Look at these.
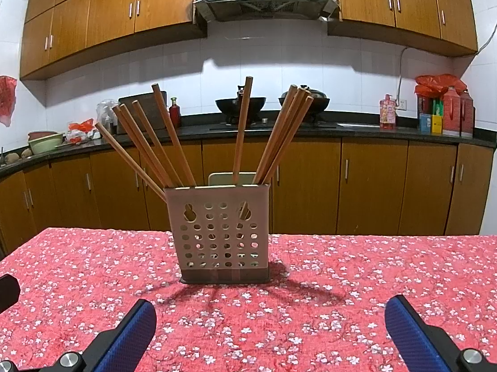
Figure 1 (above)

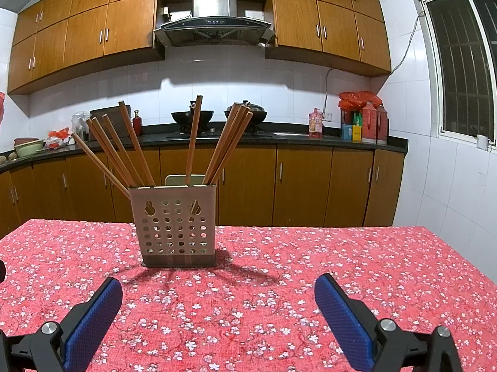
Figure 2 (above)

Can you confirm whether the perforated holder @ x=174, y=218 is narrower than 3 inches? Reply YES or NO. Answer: NO
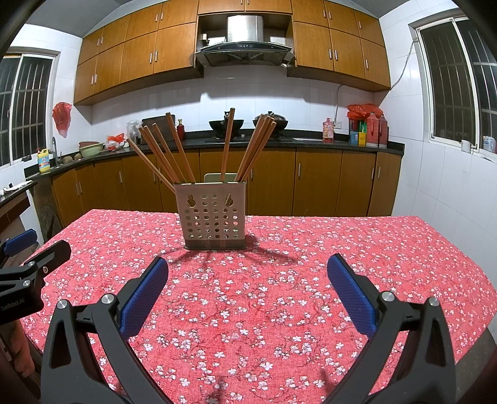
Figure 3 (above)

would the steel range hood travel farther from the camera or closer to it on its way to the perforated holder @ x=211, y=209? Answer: Closer
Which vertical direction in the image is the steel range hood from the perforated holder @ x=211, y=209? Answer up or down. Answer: Up
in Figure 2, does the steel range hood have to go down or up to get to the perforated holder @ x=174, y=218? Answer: Down
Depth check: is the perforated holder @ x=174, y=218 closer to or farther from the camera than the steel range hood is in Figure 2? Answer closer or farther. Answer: Closer
